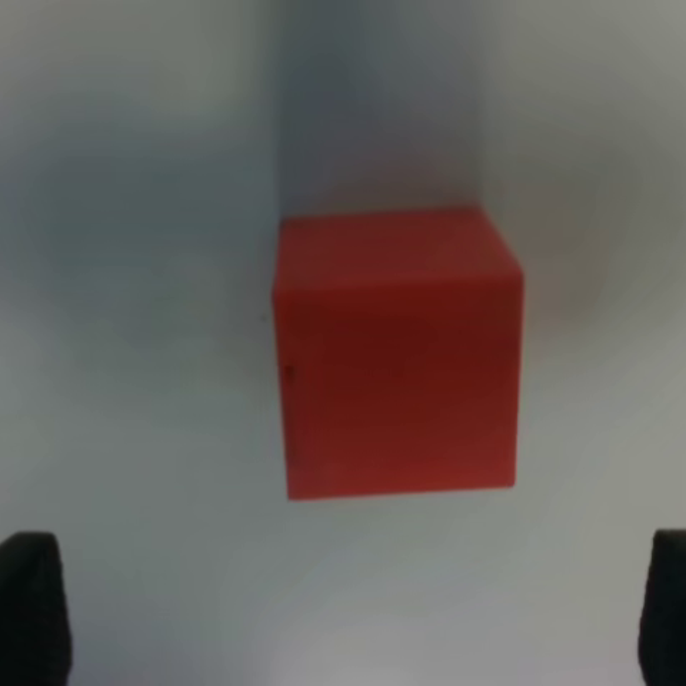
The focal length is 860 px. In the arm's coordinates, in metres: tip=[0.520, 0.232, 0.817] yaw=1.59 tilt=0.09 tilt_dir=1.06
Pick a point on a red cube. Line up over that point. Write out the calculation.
Red cube: pixel (399, 303)
Spot straight below the gripper: (347, 446)
Gap right in the picture ≈ 0.008 m
Gap up in the picture ≈ 0.026 m
Picture right, in the arm's axes = (cos(yaw), sin(yaw)) = (cos(1.59), sin(1.59)) = (-0.019, 1.000)
Picture up, in the arm's axes = (-sin(yaw), cos(yaw)) = (-1.000, -0.019)
Move = gap right · picture right + gap up · picture up = 0.008 · (-0.019, 1.000) + 0.026 · (-1.000, -0.019) = (-0.026, 0.008) m
New position = tip + move = (0.520, 0.232) + (-0.026, 0.008) = (0.494, 0.240) m
Length of the move = √((-0.026)² + 0.008²) = 0.027 m
Lined up before moving (within 0.02 m)? 0.027 ≥ 0.02, so no
